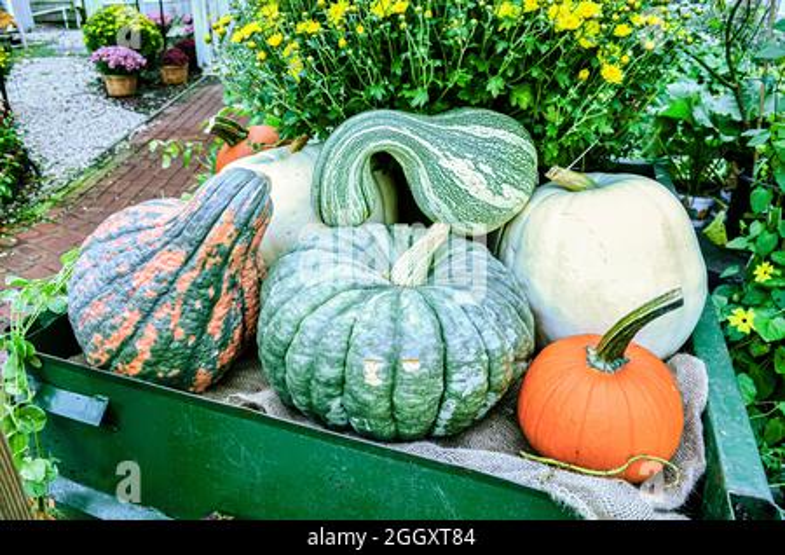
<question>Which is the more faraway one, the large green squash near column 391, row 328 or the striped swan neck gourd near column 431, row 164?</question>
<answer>The striped swan neck gourd</answer>
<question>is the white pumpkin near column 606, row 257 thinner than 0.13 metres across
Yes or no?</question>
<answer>No</answer>
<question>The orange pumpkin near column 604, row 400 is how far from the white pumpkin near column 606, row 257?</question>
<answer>Around 0.22 metres</answer>
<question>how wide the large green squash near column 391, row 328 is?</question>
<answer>Around 0.30 metres</answer>
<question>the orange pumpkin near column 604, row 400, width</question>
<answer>Around 0.18 metres</answer>
